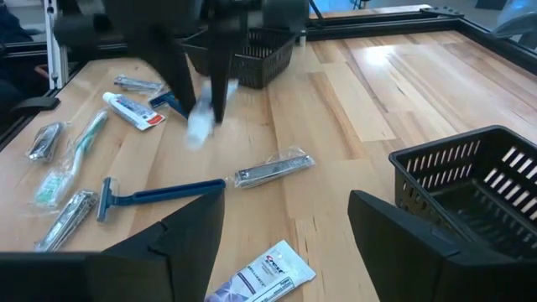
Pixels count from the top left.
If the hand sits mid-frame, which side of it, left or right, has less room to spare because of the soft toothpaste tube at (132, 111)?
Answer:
left
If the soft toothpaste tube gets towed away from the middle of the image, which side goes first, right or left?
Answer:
left
